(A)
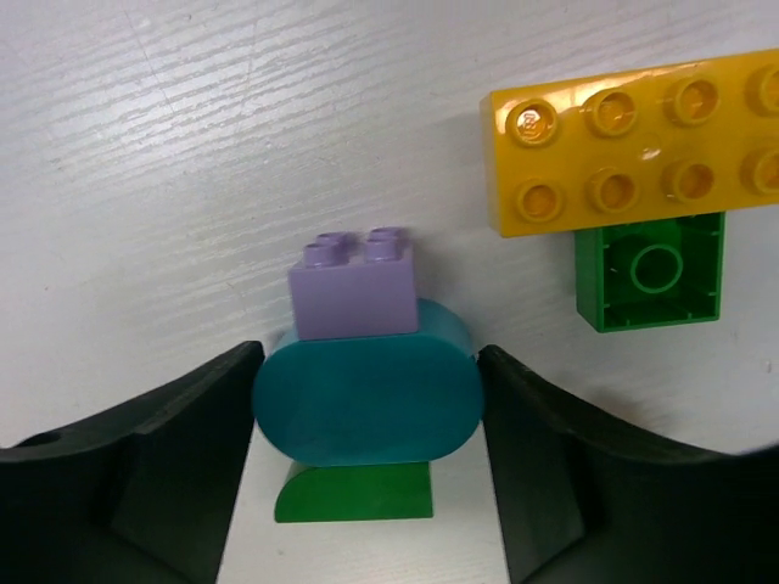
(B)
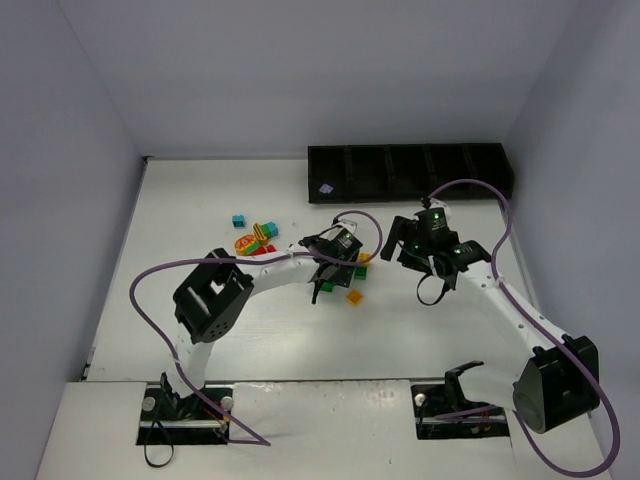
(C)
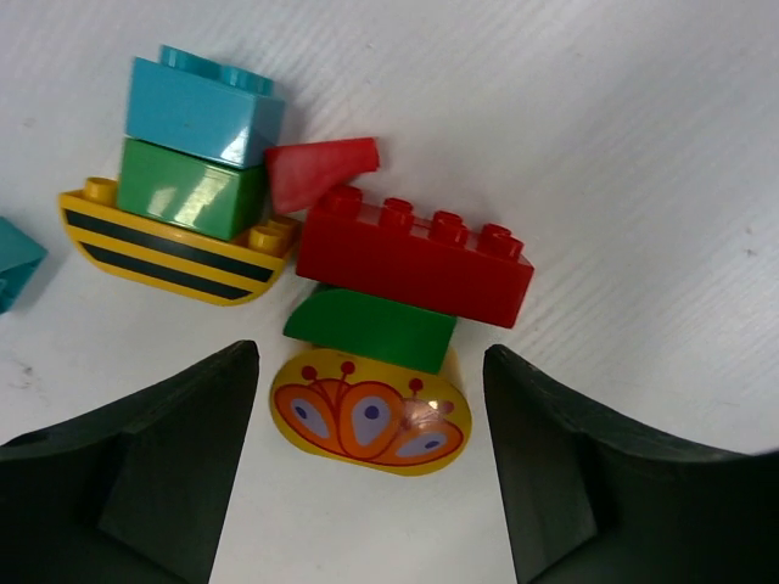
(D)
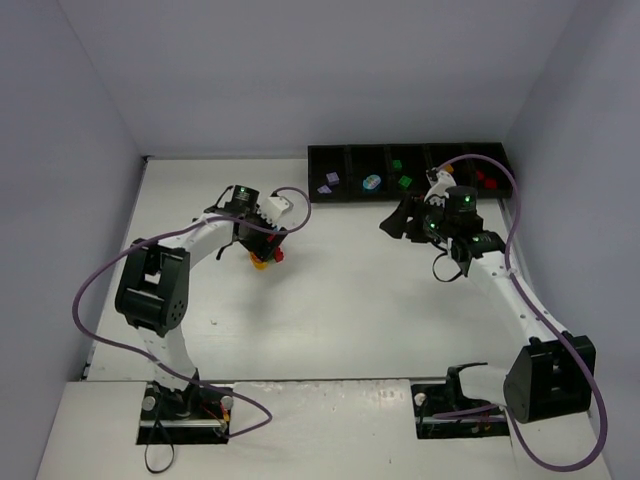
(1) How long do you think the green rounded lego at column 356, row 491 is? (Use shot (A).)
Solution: Maybe 4.4 cm.
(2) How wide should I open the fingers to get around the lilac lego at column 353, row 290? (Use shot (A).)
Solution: Close to 3.1 cm.
